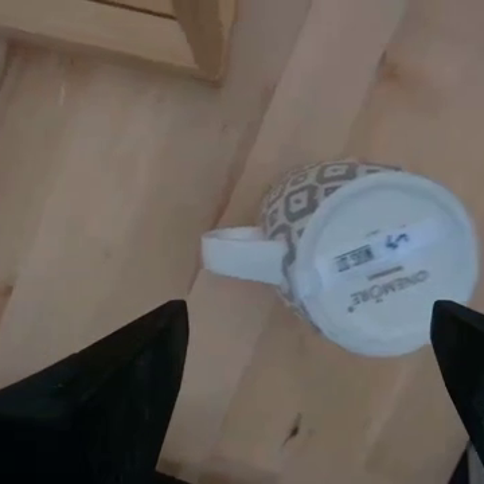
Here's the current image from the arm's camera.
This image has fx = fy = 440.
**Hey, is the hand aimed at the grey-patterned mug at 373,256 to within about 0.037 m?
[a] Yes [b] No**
a

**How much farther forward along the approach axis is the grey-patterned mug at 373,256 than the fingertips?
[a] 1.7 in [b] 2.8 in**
a

